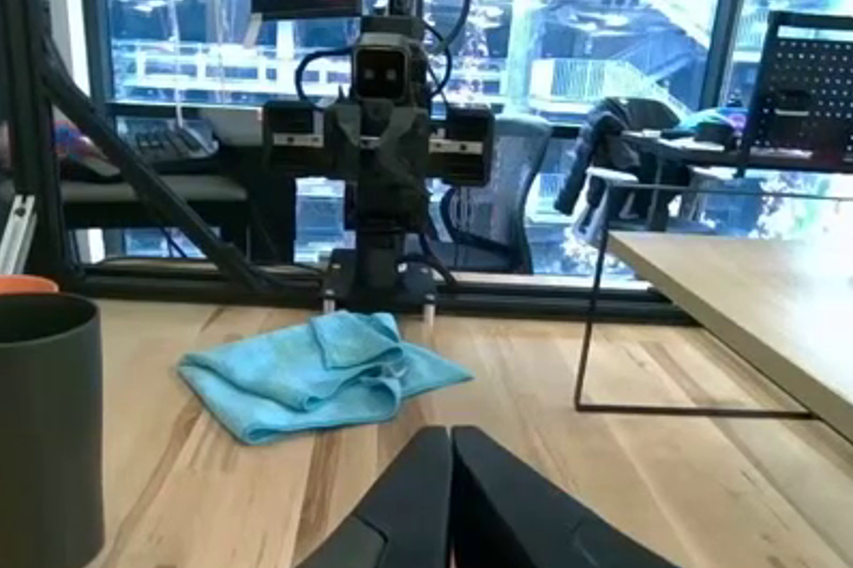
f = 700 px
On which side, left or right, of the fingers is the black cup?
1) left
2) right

1

